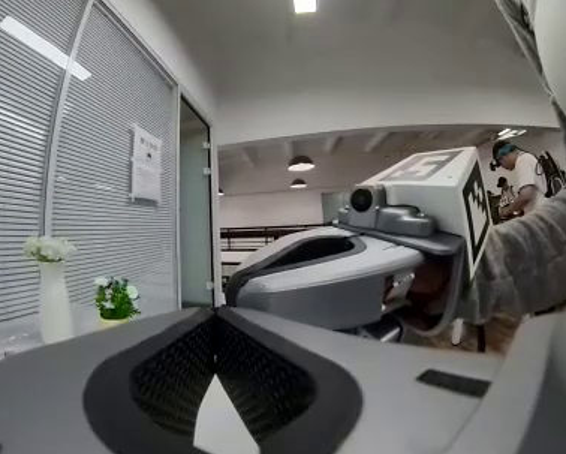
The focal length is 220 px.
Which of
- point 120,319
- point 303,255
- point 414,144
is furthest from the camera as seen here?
point 414,144

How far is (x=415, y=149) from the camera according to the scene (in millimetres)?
5127

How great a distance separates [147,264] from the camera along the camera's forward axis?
1315 millimetres

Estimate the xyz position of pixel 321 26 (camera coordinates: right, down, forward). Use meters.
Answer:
(0.734, -2.753, 2.519)

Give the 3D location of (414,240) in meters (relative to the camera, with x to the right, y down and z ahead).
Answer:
(0.075, 0.009, 0.129)

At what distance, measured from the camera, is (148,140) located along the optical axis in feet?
4.17

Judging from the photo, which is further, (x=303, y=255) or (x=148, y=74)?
(x=148, y=74)

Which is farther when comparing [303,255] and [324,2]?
[324,2]

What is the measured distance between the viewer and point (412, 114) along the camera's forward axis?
2.62m

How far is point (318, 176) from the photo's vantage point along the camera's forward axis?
17.624 ft

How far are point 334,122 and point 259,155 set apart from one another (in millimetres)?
2670

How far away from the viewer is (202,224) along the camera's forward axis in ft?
8.50

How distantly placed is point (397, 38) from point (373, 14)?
51.4cm

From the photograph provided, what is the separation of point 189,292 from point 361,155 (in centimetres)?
481.2

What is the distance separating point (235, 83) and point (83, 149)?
2694 millimetres

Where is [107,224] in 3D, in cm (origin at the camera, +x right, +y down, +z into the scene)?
(-90.8, 1.1, 93.9)

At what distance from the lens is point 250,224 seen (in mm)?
5506

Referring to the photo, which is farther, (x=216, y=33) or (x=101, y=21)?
(x=216, y=33)

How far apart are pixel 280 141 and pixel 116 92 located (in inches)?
86.97

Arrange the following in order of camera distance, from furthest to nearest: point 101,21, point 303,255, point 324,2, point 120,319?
point 324,2
point 101,21
point 120,319
point 303,255

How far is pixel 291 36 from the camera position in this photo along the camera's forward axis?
104.65 inches

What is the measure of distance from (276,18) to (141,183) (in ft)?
9.20

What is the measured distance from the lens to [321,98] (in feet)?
8.92
